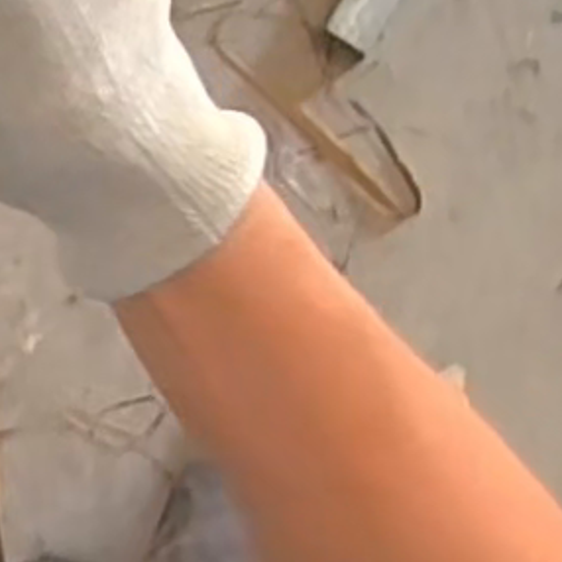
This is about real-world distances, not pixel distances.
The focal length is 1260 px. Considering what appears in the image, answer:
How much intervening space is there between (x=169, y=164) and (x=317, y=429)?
0.233 ft

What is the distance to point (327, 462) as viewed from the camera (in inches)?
11.34

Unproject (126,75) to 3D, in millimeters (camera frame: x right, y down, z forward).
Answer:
(-29, -39, 241)

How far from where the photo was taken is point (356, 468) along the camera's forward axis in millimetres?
290

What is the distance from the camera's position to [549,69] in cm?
123.9

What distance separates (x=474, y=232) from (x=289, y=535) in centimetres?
98.1

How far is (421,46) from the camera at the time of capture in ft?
4.052

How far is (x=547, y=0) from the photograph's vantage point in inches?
48.87

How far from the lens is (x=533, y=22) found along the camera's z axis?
124.2cm

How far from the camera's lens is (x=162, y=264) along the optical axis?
0.880 ft

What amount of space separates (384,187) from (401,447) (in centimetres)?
96.6

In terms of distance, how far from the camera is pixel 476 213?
49.39 inches

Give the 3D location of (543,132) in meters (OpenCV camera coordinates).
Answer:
(0.259, -0.146, 1.244)

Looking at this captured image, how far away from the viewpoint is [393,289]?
1.259m

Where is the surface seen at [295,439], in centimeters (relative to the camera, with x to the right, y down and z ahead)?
(0.3, 3.6, 28.7)
